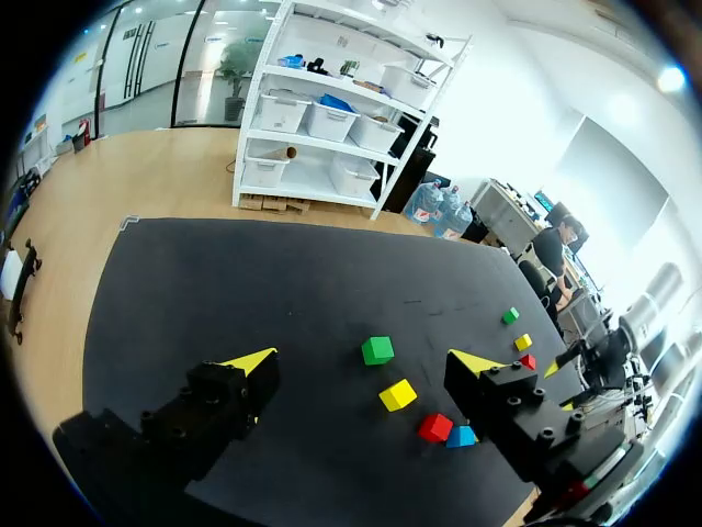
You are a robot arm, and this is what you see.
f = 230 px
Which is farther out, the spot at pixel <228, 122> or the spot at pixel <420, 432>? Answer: spot at pixel <228, 122>
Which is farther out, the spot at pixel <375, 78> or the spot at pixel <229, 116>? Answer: spot at pixel <229, 116>
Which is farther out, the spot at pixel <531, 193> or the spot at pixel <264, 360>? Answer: spot at pixel <531, 193>
